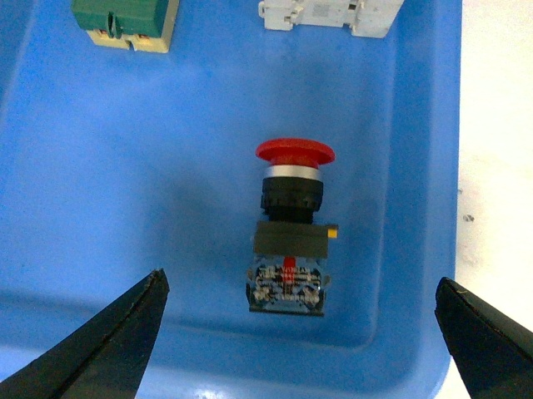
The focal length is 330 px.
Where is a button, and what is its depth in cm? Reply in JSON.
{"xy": [291, 233], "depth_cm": 14.4}
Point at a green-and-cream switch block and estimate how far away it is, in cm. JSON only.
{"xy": [126, 17], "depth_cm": 16.7}
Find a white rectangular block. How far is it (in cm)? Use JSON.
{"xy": [329, 12], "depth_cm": 18.9}
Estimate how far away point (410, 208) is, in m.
0.163
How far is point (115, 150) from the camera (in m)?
0.186
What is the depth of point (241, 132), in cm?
18.7
